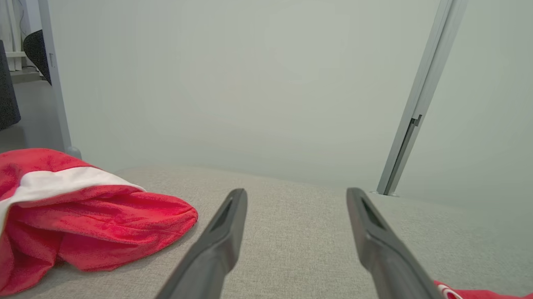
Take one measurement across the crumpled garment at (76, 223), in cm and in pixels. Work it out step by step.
Actual size ~ 11.6 cm
Endpoints: (58, 151), (88, 271)
Size in the image = sqrt((88 - 58)**2 + (271 - 151)**2) = 124 px
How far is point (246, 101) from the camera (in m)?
0.70
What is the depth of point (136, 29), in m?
0.61
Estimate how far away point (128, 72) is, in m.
0.66
